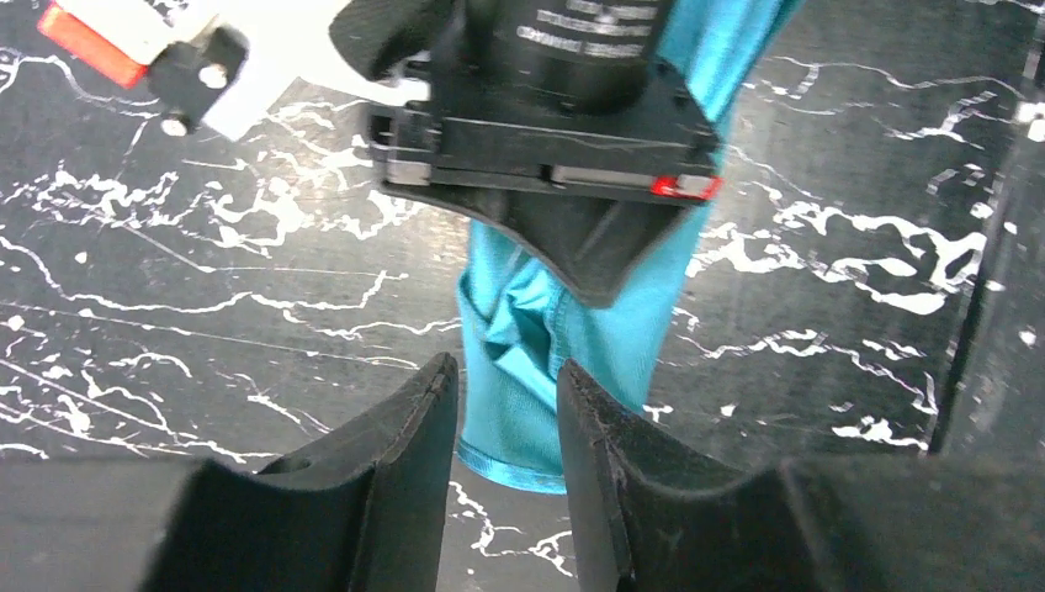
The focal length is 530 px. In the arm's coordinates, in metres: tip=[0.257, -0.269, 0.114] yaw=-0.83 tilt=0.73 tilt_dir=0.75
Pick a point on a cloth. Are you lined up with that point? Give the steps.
Cloth: at (531, 329)
Going straight down, the gripper lands at: (508, 315)
Gap right in the picture ≈ 0.010 m
Gap up in the picture ≈ -0.007 m
Picture right, in the arm's axes = (cos(yaw), sin(yaw)) = (cos(-0.83), sin(-0.83)) = (0.675, -0.738)
Picture up, in the arm's axes = (-sin(yaw), cos(yaw)) = (0.738, 0.675)
Move = gap right * picture right + gap up * picture up = 0.010 * (0.675, -0.738) + (-0.007) * (0.738, 0.675) = (0.002, -0.012) m
Target = tip + move = (0.257, -0.269) + (0.002, -0.012) = (0.259, -0.281) m
Distance to move = sqrt(0.002^2 + (-0.012)^2) = 0.012 m
Lined up (within 0.02 m)? 0.012 < 0.02, so yes
